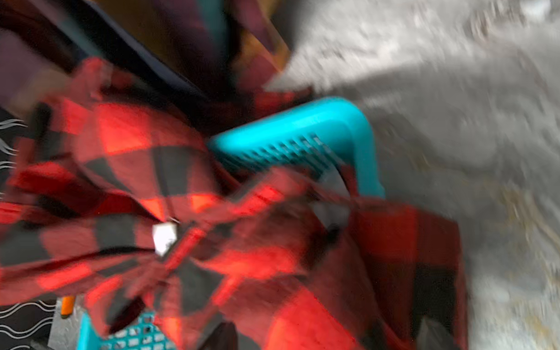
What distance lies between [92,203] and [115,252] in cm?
8.2

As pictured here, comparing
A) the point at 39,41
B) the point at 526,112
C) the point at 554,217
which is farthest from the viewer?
the point at 39,41

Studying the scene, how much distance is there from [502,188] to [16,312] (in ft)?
2.87

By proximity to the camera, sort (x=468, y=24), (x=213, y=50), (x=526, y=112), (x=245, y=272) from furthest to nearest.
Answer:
1. (x=213, y=50)
2. (x=468, y=24)
3. (x=526, y=112)
4. (x=245, y=272)

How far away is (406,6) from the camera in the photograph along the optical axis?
0.993ft

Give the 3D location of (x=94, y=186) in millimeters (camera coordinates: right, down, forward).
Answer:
(-185, 10, 353)

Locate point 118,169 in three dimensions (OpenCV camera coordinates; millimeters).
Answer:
(-129, -5, 280)

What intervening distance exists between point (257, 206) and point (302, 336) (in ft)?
0.24

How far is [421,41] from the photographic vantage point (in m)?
0.28

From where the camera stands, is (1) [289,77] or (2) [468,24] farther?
(1) [289,77]

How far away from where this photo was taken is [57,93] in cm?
38.5

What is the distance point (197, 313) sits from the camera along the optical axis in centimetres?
18.4

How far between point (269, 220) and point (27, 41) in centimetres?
35.5

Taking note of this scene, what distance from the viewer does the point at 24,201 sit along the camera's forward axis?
1.070 ft

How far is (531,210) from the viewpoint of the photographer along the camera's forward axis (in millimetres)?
203

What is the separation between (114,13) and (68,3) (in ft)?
0.45

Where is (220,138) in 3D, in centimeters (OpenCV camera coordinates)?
(-5.0, -3.1, 28.7)

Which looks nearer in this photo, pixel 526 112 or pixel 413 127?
pixel 526 112

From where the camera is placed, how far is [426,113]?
0.880ft

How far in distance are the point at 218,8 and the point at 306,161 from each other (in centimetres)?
14.3

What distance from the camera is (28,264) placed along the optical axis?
298mm

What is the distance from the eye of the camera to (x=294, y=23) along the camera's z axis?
408mm

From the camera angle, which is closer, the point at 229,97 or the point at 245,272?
the point at 245,272
